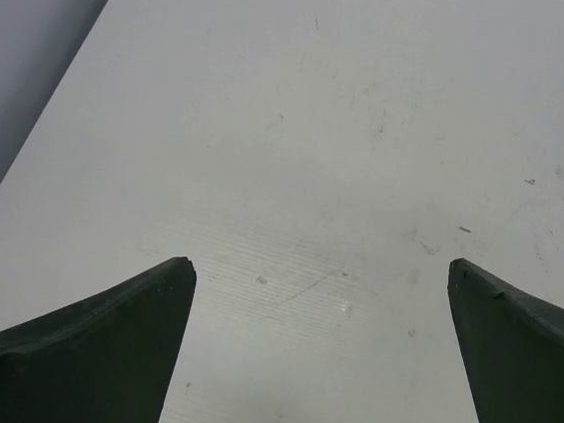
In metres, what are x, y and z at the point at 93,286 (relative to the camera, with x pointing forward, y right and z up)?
(0.361, -0.148, -0.060)

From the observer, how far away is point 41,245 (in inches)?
14.52

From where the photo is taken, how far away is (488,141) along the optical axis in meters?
0.417

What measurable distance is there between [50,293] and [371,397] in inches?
10.56

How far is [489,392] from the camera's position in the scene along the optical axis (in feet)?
0.339

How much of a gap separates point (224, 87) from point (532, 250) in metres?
0.333

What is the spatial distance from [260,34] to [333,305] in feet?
0.903

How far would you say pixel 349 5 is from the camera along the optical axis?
1.494 feet

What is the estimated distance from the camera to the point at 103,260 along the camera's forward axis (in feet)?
1.205

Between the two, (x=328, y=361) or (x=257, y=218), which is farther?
(x=257, y=218)

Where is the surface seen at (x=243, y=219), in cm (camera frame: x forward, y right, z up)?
(38.2, -3.2, -0.8)

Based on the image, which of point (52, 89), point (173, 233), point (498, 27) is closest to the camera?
point (173, 233)

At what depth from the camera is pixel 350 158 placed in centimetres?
40.4

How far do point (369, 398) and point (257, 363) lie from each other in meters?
0.096

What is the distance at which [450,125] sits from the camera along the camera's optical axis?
1.379 feet

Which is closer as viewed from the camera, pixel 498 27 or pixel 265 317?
pixel 265 317

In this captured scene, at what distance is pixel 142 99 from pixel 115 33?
0.245 feet

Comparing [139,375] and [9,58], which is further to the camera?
[9,58]

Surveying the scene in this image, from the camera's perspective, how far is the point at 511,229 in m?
0.391

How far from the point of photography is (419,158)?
40.8 cm

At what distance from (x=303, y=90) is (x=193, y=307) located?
8.89 inches

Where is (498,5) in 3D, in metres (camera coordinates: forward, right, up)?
(0.469, 0.249, 0.237)

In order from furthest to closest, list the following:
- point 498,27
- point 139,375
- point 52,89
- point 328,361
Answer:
point 498,27, point 52,89, point 328,361, point 139,375
